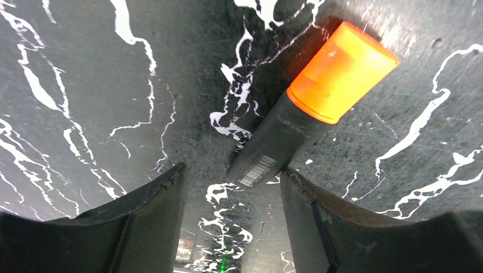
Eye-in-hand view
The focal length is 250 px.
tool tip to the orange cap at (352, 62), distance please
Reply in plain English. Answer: Measured at the fingertips, my distance to the orange cap at (352, 62) is 89 mm.
